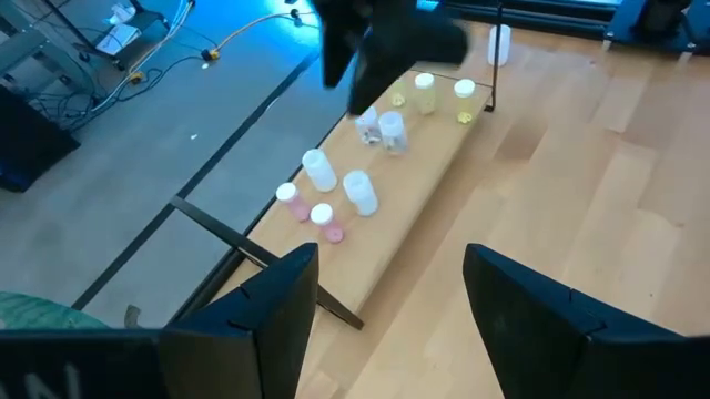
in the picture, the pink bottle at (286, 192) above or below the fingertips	above
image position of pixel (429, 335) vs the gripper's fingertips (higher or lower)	lower
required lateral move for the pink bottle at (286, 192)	left
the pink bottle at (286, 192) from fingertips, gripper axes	10.3 centimetres left, 8.9 centimetres down, 34.0 centimetres forward
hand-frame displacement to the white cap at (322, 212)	5.4 centimetres left, 10.1 centimetres down, 30.2 centimetres forward
